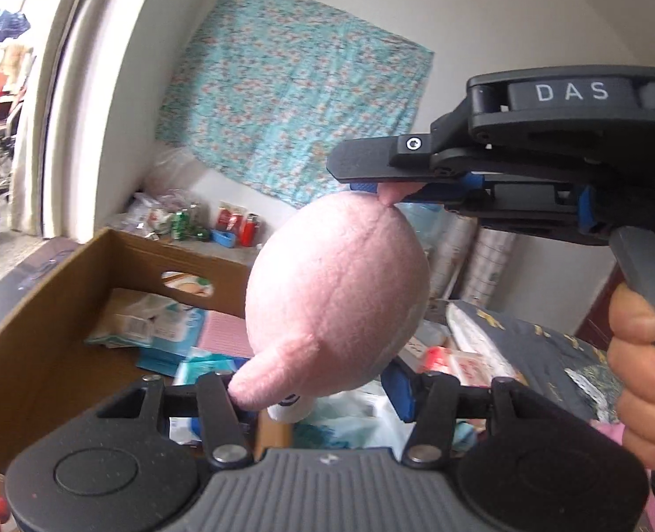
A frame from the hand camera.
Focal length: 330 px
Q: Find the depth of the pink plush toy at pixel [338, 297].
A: I'd estimate 0.11m.
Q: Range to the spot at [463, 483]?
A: 0.05m or so.
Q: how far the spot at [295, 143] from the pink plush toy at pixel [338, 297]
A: About 1.82m apart.
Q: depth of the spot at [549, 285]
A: Maybe 2.19m.
